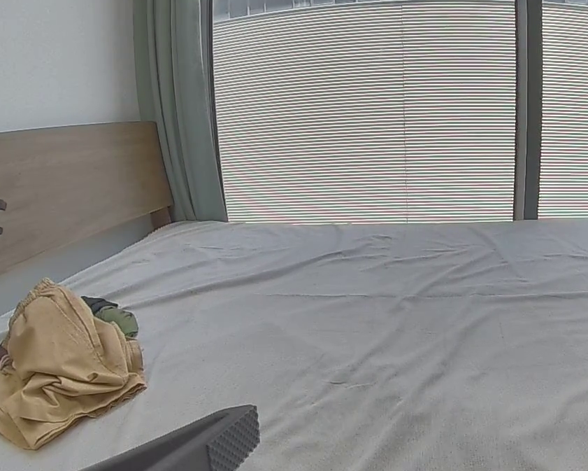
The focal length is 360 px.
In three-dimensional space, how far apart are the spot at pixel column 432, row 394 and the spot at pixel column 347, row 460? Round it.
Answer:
0.16 m
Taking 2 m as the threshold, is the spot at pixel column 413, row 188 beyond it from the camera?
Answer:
nope
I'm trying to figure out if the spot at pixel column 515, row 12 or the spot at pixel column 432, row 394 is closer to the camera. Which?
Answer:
the spot at pixel column 432, row 394
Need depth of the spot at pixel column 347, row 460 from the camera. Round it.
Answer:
0.41 m
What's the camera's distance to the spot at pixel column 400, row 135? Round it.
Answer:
1.46 m
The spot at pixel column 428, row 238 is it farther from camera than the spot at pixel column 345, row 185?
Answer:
nope
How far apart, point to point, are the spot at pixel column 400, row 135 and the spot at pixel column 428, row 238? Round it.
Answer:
0.53 m
